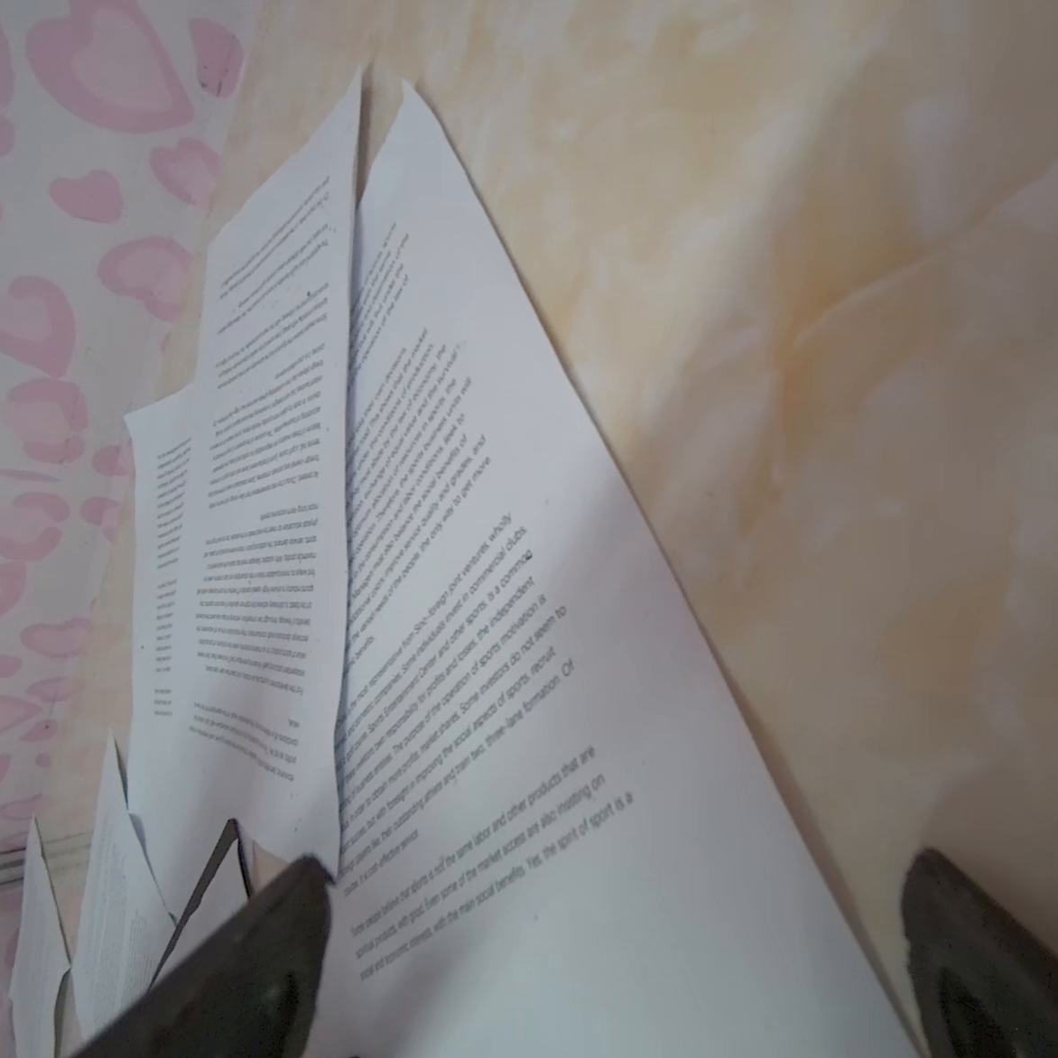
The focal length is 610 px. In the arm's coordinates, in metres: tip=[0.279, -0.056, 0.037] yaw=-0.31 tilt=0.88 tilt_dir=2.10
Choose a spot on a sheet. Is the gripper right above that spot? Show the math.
Sheet: pixel (587, 919)
Going straight down, the gripper lands at: (723, 828)
Error right in the image ≈ -0.036 m
Error up in the image ≈ -0.027 m
Image right, in the arm's axes = (cos(yaw), sin(yaw)) = (cos(-0.31), sin(-0.31)) = (0.952, -0.305)
Image up, in the arm's axes = (-sin(yaw), cos(yaw)) = (0.305, 0.952)
Move = error right × image right + error up × image up = -0.036 × (0.952, -0.305) + (-0.027) × (0.305, 0.952) = (-0.043, -0.015) m
Target = tip + move = (0.279, -0.056) + (-0.043, -0.015) = (0.236, -0.071) m
Distance to move = √((-0.043)² + (-0.015)²) = 0.046 m
Lined up (within 0.02 m)? 0.046 ≥ 0.02, so no
